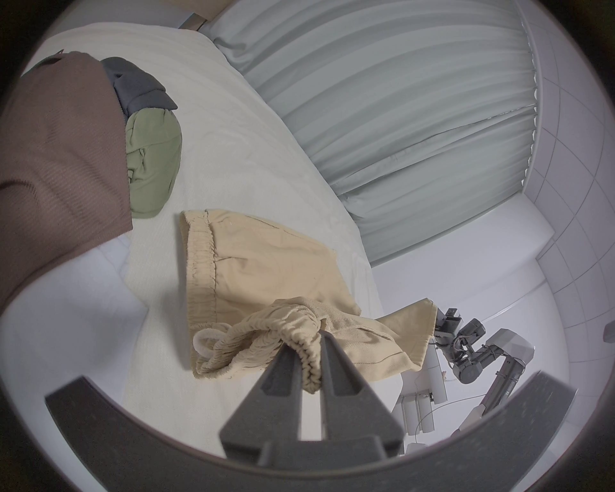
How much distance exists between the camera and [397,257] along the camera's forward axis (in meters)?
2.094

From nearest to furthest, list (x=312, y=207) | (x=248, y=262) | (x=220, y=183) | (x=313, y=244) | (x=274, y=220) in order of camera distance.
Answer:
(x=248, y=262)
(x=220, y=183)
(x=274, y=220)
(x=313, y=244)
(x=312, y=207)

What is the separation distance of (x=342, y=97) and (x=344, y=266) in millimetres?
978

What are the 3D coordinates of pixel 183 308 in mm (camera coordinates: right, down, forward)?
(-120, 60, 133)

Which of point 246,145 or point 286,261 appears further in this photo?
point 246,145

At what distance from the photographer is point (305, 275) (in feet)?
1.026

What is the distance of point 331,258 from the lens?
50.1 centimetres

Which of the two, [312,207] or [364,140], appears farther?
[364,140]

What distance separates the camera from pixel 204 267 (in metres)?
0.148

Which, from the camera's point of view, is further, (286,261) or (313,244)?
(313,244)

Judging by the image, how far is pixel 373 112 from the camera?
0.843 metres

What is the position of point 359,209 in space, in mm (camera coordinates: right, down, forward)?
(483, -343, 1484)

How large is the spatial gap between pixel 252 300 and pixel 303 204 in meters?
0.404

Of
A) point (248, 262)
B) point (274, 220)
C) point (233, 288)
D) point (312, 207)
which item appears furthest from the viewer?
point (312, 207)

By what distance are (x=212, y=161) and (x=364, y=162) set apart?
1.219m

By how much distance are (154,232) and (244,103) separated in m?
0.602

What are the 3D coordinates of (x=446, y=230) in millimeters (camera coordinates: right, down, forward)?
(1811, -208, 1776)

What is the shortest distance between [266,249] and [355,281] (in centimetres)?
55.1

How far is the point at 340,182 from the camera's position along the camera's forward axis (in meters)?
1.270

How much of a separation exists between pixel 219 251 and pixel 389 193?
1516 mm

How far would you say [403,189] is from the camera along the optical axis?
1313 millimetres

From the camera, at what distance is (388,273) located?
209.4cm

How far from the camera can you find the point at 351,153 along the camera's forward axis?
110.6 centimetres
